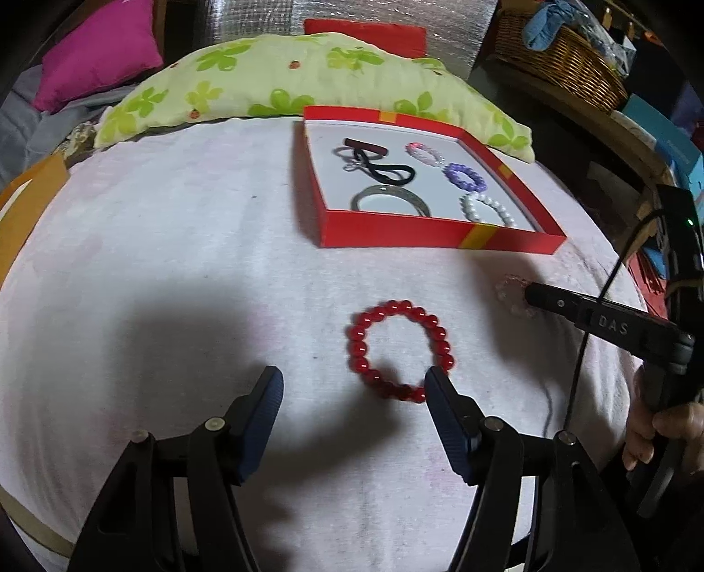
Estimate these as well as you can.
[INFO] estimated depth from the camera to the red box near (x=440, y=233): 189 mm.
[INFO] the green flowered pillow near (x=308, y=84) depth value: 310 mm.
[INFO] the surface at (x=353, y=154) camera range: 246 mm.
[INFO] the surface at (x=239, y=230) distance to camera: 183 mm.
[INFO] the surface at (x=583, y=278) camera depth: 240 mm.
